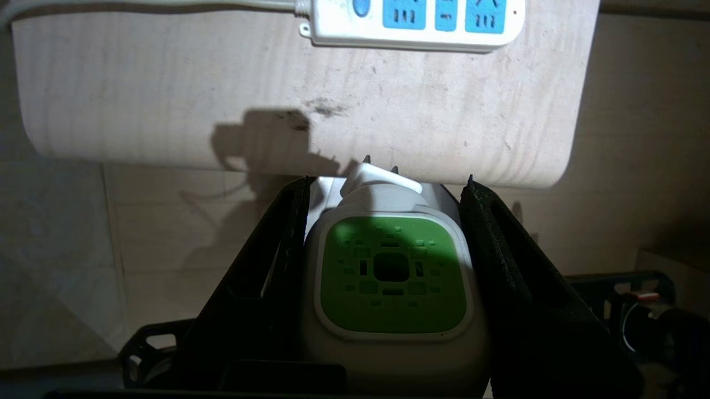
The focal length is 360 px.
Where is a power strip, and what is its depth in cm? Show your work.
Position in the image: (447, 25)
Edge pixels: (300, 26), (522, 26)
Apparent size = 522 − 300 = 222 px
Physical size ≈ 17.9 cm
Distance from the camera = focal length × physical size ÷ apparent size = 360 × 17.9 ÷ 222 = 29.0 cm
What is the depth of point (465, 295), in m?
0.083
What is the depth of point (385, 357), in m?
0.074
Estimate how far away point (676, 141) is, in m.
1.134
